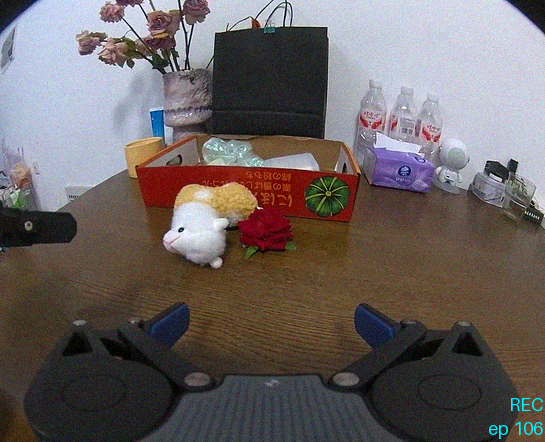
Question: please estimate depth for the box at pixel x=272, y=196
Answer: Approximately 33.8 cm.

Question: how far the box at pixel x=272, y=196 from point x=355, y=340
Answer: Approximately 21.8 cm.

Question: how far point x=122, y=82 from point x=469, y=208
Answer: Approximately 109.7 cm.

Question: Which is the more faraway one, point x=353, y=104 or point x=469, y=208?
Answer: Point x=353, y=104.

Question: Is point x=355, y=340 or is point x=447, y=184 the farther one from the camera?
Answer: Point x=447, y=184.

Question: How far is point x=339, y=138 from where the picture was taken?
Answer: Approximately 60.1 cm.

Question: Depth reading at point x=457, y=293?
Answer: Approximately 22.9 cm.

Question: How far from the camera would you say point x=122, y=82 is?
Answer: Approximately 63.0 cm.

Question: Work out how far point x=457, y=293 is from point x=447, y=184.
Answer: Approximately 41.9 cm.

